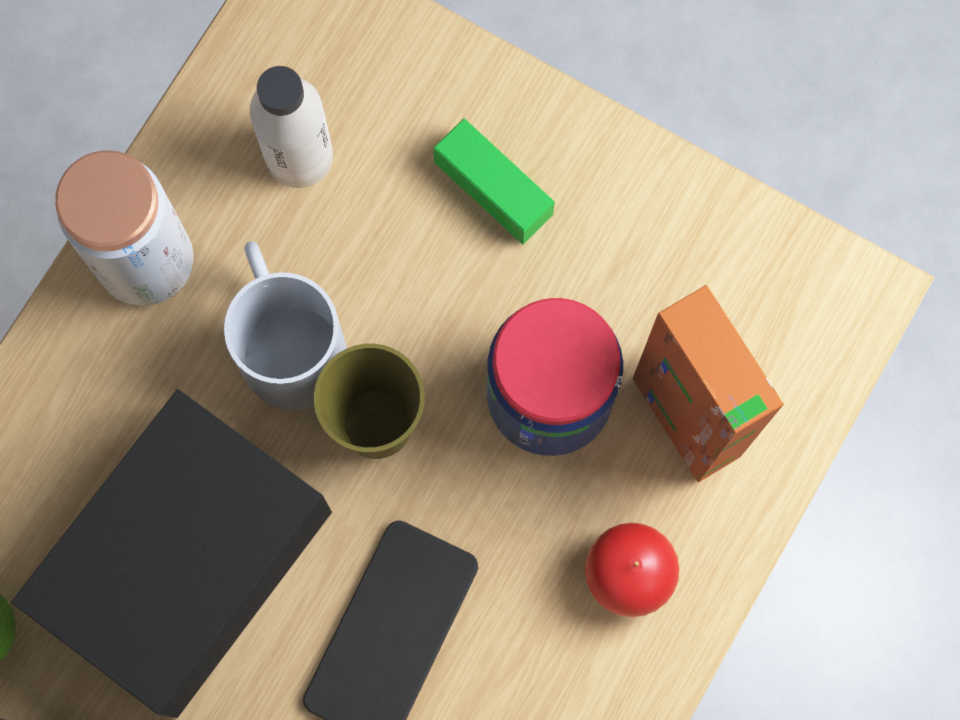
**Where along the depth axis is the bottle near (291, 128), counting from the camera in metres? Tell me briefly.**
Its depth is about 1.26m.

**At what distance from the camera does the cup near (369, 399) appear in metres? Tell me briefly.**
Close to 1.32m.

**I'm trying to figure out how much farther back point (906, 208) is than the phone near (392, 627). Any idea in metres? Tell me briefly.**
By about 1.02m.

